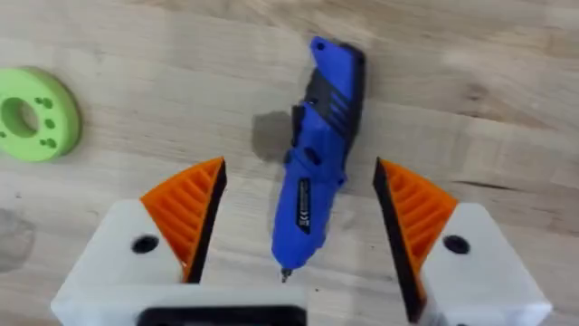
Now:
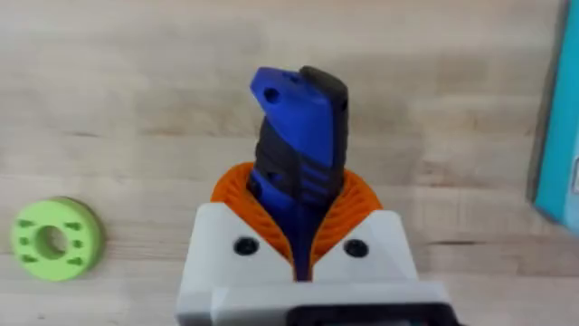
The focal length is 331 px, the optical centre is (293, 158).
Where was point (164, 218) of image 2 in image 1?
[150, 109]
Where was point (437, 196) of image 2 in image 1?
[477, 129]
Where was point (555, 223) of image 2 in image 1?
out of view
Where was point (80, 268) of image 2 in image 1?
[54, 151]
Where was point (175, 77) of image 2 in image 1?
out of view
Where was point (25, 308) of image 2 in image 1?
[1, 186]
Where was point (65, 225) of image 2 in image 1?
[35, 100]
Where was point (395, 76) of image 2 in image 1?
out of view
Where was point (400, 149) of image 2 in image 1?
[446, 63]
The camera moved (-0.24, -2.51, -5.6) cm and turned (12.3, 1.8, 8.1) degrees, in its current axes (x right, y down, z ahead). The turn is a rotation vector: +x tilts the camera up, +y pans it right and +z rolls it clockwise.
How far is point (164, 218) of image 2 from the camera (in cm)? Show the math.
Same point in image 1: (150, 109)
Lens distortion: small
Without the rotation = (150, 109) rotated by (-12.3, -1.8, -8.1) degrees = (137, 202)
Shift in x = 137 − 164 = -27 px
Pixels from centre = 137 − 293 = -156 px
Depth = (focal length × move right − pixels from centre × move ahead) / shift = (331 × (-0.24) − (-156) × (-5.6)) / (-27) = (-79.44 − 873.6) / (-27) = -953.04 / (-27) = 35.3 cm
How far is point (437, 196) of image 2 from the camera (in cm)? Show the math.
Same point in image 1: (477, 129)
Lens distortion: small
Without the rotation = (477, 129) rotated by (-12.3, -1.8, -8.1) degrees = (462, 175)
Shift in x = 462 − 437 = 25 px
Pixels from centre = 462 − 293 = 169 px
Depth = (focal length × move right − pixels from centre × move ahead) / shift = (331 × (-0.24) − 169 × (-5.6)) / 25 = (-79.44 − (-946.4)) / 25 = 866.96 / 25 = 34.7 cm
